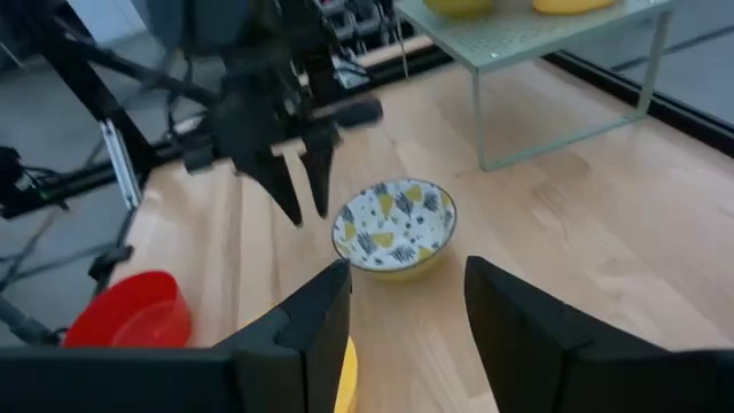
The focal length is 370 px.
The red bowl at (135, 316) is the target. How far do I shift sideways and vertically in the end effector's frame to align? 27.7cm to the left and 20.7cm down
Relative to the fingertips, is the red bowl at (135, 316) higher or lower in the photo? lower
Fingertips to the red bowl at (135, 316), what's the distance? 42.9cm
